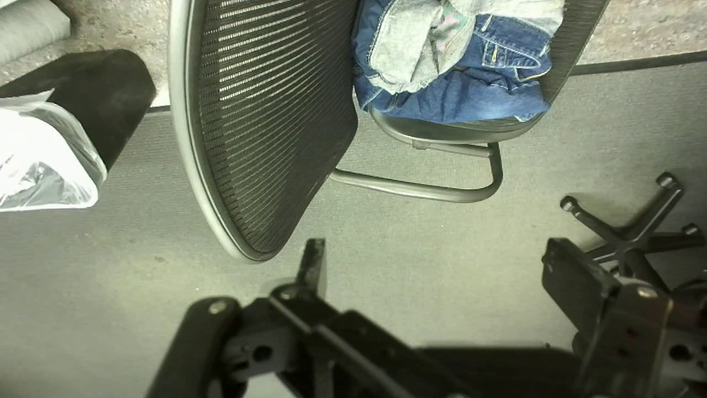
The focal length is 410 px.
Relative to the camera, the lined white bin near (33, 149) sits at a depth of 1.0 metres.
Relative to the camera, the point at (400, 202) sits at a depth of 1.7 metres.
Relative to the camera, the point at (671, 100) sits at a depth of 1.3 metres.
Relative to the camera, the point at (552, 197) sits at a depth of 1.6 metres.
Relative to the camera, the point at (23, 288) sits at a depth of 2.3 metres.
Relative to the camera, the point at (203, 252) sits at a depth of 2.0 metres.
Between the lined white bin near (33, 149) and the point at (535, 203), the distance is 1.7 metres.
